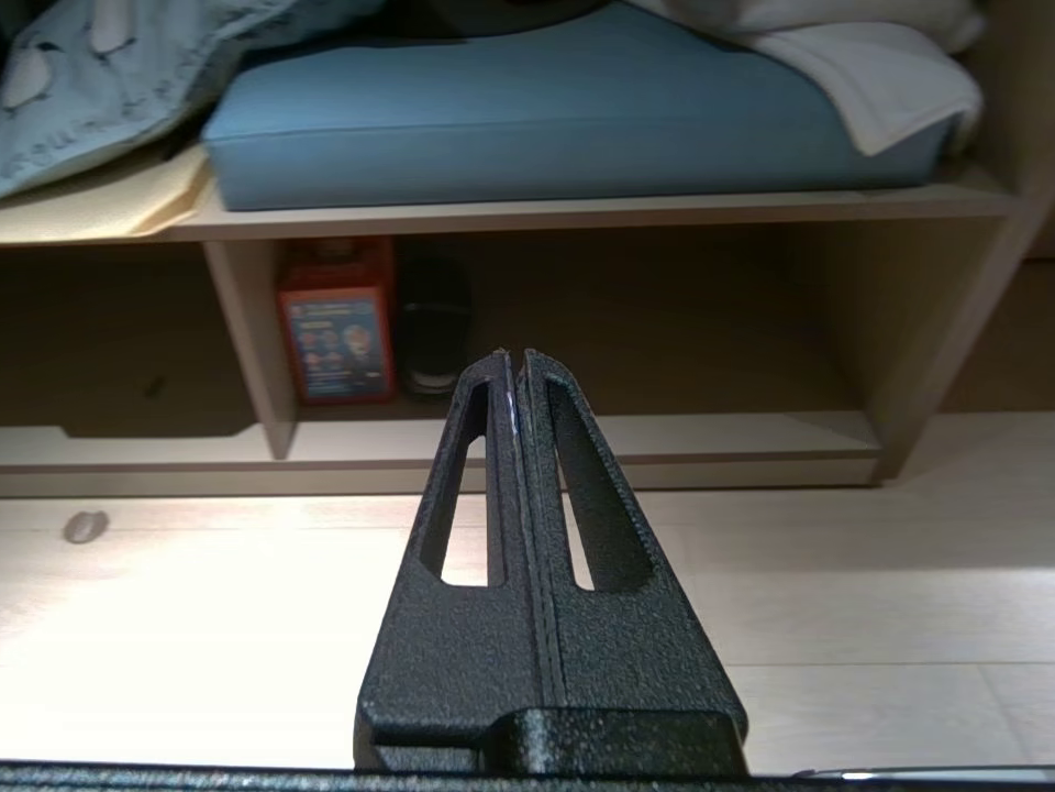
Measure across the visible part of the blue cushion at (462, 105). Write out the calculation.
True size ≈ 58.5 cm
Edge pixels: (215, 114), (822, 93)
Size in the image = √((822 − 215)² + (114 − 93)²) = 607 px
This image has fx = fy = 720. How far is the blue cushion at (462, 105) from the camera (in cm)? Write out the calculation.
Depth = focal length × true size / size in the image = 720 × 58.5 / 607 = 69.4 cm
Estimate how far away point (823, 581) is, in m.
0.870
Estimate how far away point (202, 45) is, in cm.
74.6
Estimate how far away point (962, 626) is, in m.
0.817
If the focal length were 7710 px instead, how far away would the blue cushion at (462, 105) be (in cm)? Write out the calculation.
Depth = focal length × true size / size in the image = 7710 × 58.5 / 607 = 743.1 cm
